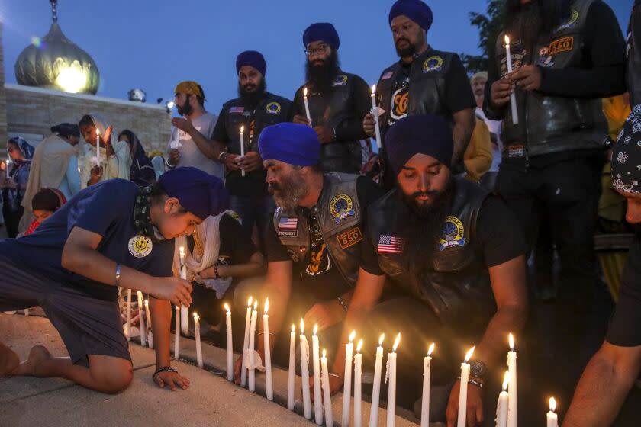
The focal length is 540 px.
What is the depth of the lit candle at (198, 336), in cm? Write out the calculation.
Edges: (195, 312), (200, 367)
Physical span ≈ 34.1 cm
Apparent span = √((200 − 195)² + (367 − 312)²) = 55 px
Depth = focal length × physical span / apparent span = 540 × 34.1 / 55 = 334.8 cm
